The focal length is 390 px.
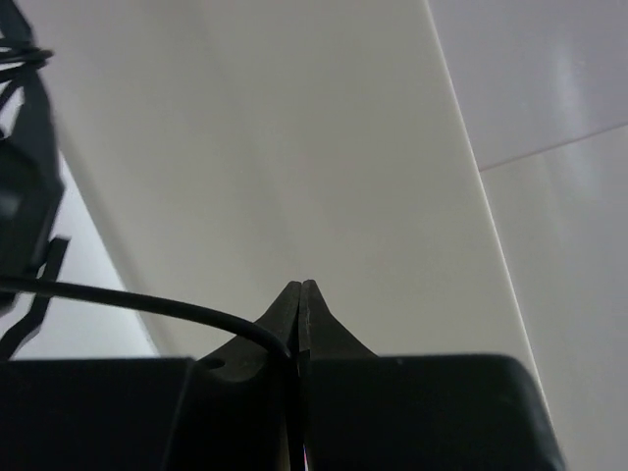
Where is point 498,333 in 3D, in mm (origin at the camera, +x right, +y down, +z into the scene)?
(243, 126, 510)

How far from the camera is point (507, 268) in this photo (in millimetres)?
493

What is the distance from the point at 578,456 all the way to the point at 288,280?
0.480 metres

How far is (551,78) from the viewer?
0.428 metres

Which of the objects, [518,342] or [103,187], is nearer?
[518,342]

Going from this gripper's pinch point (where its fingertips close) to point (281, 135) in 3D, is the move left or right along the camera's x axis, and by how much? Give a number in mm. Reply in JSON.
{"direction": "left", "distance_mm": 40}

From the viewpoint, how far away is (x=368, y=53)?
0.451m

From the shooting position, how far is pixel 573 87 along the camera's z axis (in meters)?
0.427

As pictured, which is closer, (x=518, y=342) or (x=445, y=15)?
(x=445, y=15)

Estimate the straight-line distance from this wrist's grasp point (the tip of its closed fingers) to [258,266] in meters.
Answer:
0.423

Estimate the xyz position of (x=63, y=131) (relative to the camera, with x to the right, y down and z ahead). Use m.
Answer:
(-0.380, -0.160, 0.576)

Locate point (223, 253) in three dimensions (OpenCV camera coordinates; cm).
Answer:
(-13.7, 2.3, 57.3)

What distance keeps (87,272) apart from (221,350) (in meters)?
0.573

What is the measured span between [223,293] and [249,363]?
1.770 ft

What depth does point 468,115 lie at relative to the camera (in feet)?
1.495

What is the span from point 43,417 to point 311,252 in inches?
19.96

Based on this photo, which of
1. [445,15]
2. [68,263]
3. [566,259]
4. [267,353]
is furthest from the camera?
[68,263]

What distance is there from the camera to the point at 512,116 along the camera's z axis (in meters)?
0.447

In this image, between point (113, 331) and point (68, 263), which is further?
point (113, 331)

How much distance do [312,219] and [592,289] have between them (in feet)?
1.198

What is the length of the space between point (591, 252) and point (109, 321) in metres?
0.659

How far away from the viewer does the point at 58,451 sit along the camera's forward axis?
29 mm

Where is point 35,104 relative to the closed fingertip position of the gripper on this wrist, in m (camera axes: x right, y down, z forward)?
(-0.116, -0.077, 0.017)

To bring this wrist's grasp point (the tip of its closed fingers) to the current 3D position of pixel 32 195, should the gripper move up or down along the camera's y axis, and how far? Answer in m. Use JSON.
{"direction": "up", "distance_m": 0.038}

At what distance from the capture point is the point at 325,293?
550 millimetres

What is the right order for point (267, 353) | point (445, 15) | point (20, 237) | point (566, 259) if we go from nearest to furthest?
point (267, 353)
point (20, 237)
point (445, 15)
point (566, 259)

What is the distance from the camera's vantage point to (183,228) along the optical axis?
576 millimetres
